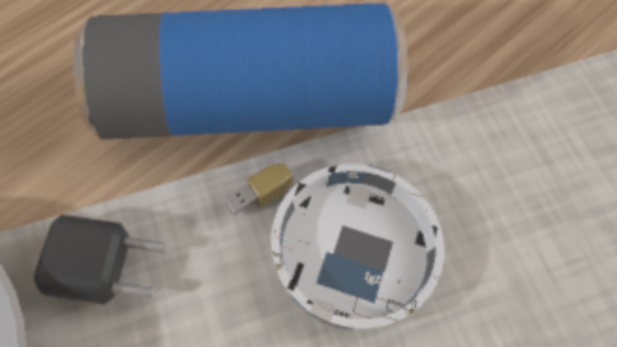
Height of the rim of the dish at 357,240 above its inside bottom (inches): 0.4
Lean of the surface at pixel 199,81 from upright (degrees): 48
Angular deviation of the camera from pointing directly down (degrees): 26
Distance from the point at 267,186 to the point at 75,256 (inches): 3.2
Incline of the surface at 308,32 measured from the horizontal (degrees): 3
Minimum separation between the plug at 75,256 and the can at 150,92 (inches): 1.4
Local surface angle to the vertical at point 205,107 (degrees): 23
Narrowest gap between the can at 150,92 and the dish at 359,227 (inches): 0.7
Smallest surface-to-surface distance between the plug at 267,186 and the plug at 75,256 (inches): 1.2
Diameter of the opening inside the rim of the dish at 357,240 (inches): 2.5
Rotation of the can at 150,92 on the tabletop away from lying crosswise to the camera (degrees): 5
